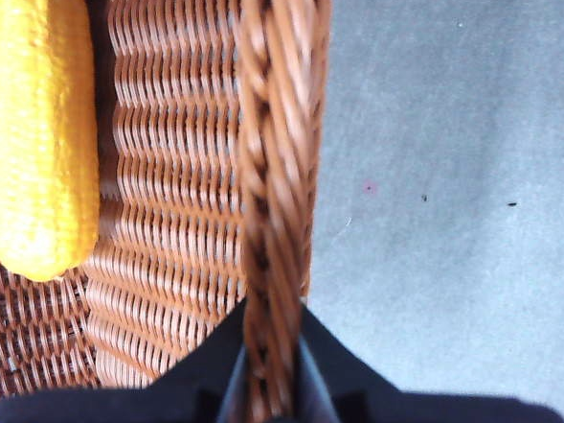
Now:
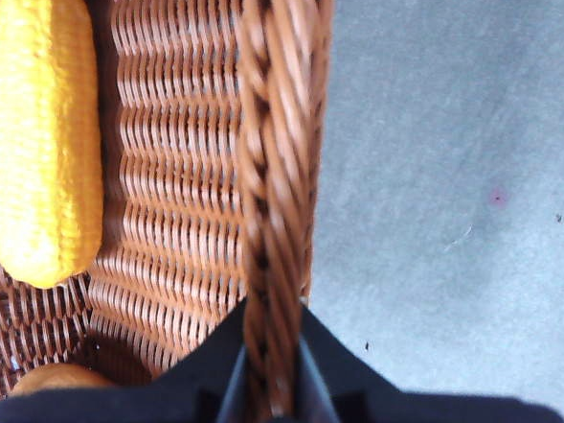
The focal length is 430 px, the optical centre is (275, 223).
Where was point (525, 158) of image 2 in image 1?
[386, 148]
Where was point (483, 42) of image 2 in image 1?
[332, 48]
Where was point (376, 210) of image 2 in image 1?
hidden
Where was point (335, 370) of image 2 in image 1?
on the gripper
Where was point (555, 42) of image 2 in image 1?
[395, 39]
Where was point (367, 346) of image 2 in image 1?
hidden
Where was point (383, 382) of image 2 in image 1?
on the gripper
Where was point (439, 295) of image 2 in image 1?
[335, 284]
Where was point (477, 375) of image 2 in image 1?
[380, 354]
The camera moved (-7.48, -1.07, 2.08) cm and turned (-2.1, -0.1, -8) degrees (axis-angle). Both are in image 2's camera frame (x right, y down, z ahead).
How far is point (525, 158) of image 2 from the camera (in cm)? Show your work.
Same point in image 1: (386, 148)
Lens distortion: small
Without the rotation = (386, 148) rotated by (2.1, 0.1, 8) degrees = (398, 148)
Disparity in x = 398 - 525 = -127 px
Pixels from centre = 398 - 275 = 123 px
Depth = (focal length × move right - pixels from centre × move ahead) / disparity = (430 × (-7.48) - 123 × 2.08) / (-127) = (-3216.4 - 255.84) / (-127) = -3472.24 / (-127) = 27.3 cm
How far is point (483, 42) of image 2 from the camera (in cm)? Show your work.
Same point in image 1: (332, 48)
Lens distortion: small
Without the rotation = (332, 48) rotated by (2.1, 0.1, 8) degrees = (359, 39)
Disparity in x = 359 - 483 = -124 px
Pixels from centre = 359 - 275 = 84 px
Depth = (focal length × move right - pixels from centre × move ahead) / disparity = (430 × (-7.48) - 84 × 2.08) / (-124) = (-3216.4 - 174.72) / (-124) = -3391.12 / (-124) = 27.3 cm
